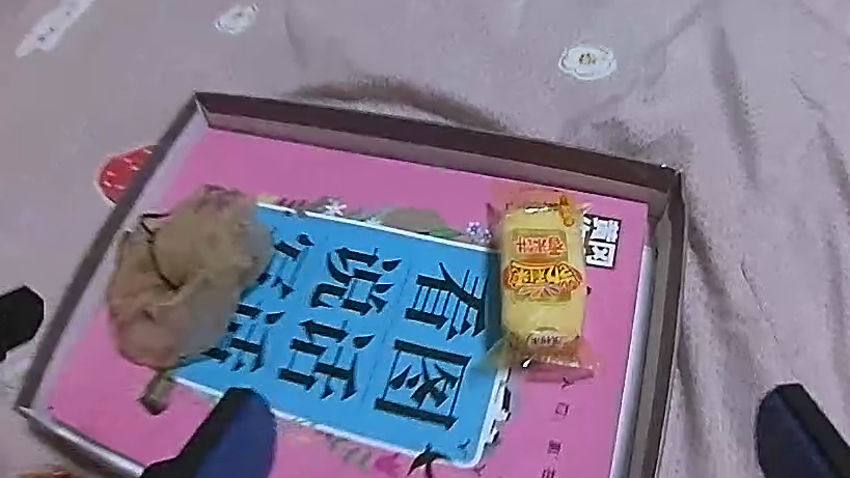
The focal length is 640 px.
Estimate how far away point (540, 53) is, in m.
0.42
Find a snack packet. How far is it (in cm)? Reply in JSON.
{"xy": [542, 284], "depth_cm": 29.6}
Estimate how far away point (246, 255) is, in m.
0.30
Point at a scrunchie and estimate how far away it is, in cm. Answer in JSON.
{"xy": [184, 289], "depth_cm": 28.3}
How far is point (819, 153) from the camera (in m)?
0.38
